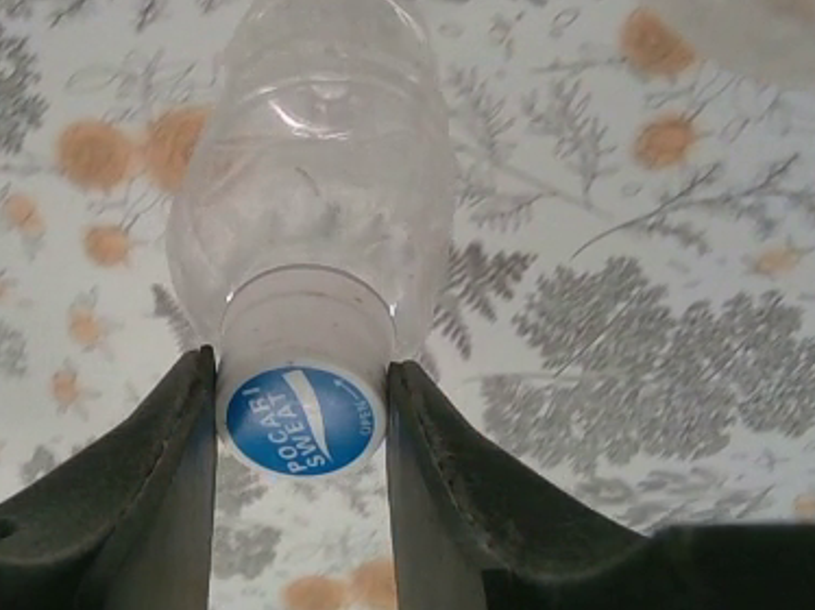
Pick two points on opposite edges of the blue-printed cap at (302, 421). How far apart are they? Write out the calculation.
Real span ≈ 1.7 cm
Edges: (302, 367), (302, 476)
Span in the image = 476 − 367 = 109 px
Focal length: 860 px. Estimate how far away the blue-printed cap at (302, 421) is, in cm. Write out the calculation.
Distance = focal length × real span / span in the image = 860 × 1.7 / 109 = 13.4 cm
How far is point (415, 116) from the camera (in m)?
0.20
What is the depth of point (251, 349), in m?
0.14
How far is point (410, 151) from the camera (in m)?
0.18
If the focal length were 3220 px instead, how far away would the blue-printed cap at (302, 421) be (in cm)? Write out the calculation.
Distance = focal length × real span / span in the image = 3220 × 1.7 / 109 = 50.2 cm
